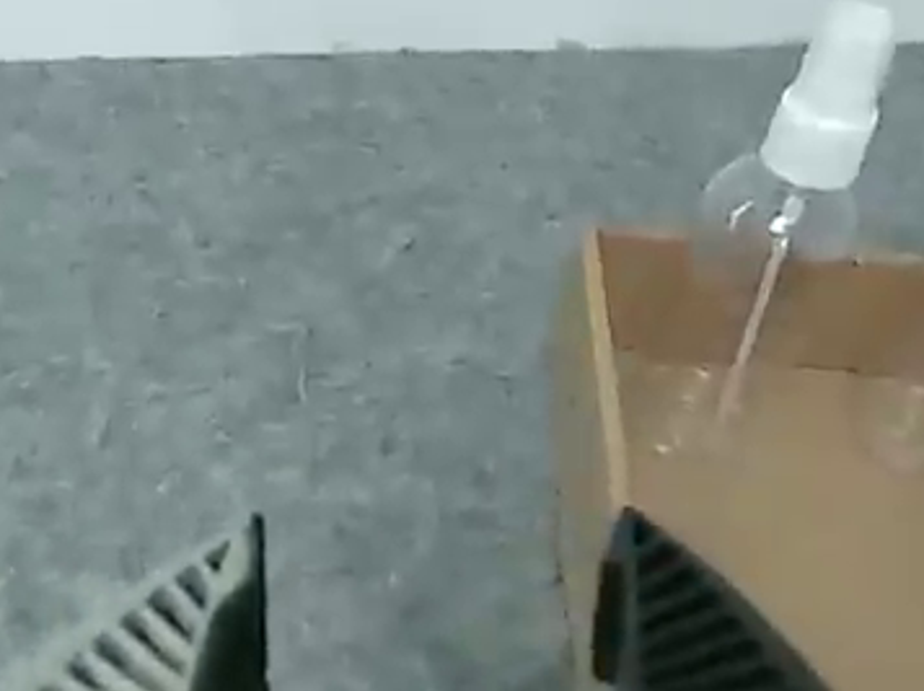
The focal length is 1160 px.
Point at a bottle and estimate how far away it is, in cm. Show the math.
Location: (775, 205)
Endpoints: (700, 214), (852, 244)
Size in the image = √((852 − 700)² + (244 − 214)²) = 155 px
True size ≈ 4.4 cm
Depth = focal length × true size / size in the image = 1160 × 4.4 / 155 = 32.9 cm
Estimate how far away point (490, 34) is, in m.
0.538
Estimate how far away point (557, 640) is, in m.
0.338
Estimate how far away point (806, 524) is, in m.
0.379
